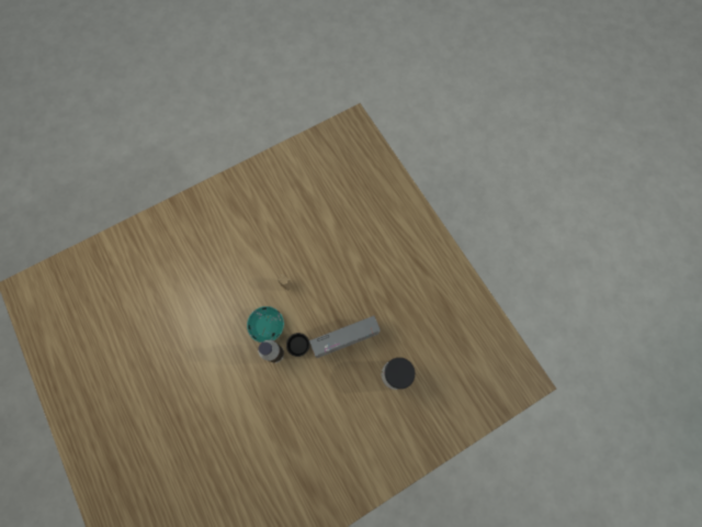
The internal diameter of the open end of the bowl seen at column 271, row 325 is 93 millimeters.
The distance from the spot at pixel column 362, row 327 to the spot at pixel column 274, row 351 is 223 millimeters.
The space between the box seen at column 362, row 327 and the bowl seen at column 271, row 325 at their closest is 82 millimeters.
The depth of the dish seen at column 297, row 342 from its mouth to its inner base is 15 millimeters.
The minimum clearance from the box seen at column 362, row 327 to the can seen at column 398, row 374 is 76 millimeters.
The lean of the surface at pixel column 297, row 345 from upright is 89 deg.
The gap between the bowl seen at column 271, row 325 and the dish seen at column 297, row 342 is 23 millimeters.
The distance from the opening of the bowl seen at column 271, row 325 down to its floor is 28 millimeters.
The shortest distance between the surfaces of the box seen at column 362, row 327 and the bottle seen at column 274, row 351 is 76 millimeters.
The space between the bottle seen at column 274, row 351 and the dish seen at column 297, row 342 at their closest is 10 millimeters.
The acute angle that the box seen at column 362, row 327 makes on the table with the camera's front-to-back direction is 68 deg.
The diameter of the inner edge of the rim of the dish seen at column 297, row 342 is 56 millimeters.
